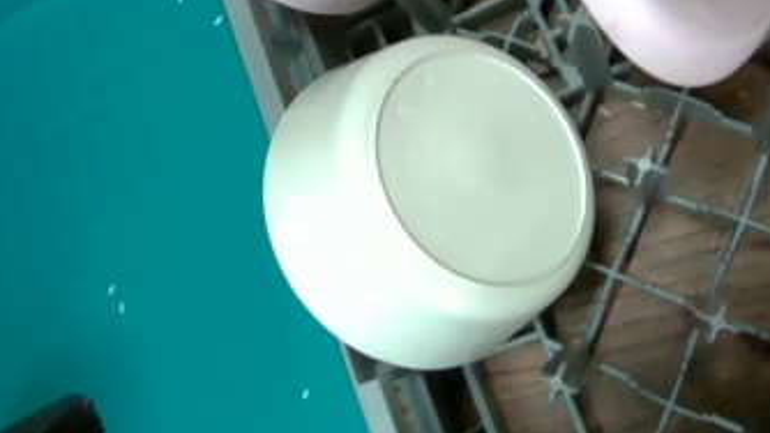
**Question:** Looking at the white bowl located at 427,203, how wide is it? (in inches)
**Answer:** 4.3 inches.

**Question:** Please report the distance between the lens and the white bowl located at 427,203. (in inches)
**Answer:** 8.9 inches.

